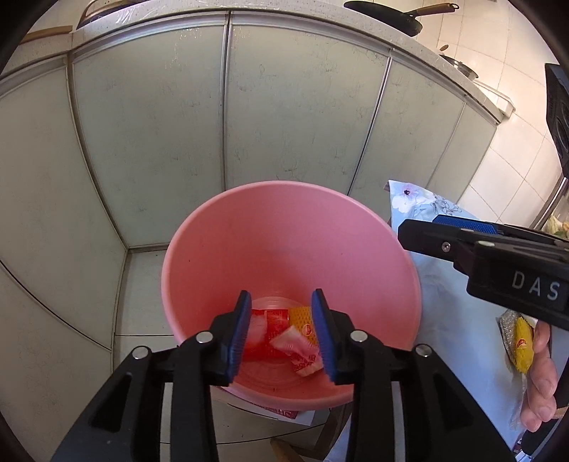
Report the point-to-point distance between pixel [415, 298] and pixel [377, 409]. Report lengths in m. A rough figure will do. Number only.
0.15
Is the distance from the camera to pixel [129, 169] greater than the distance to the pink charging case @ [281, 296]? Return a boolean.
No pink charging case in view
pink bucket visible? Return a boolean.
True
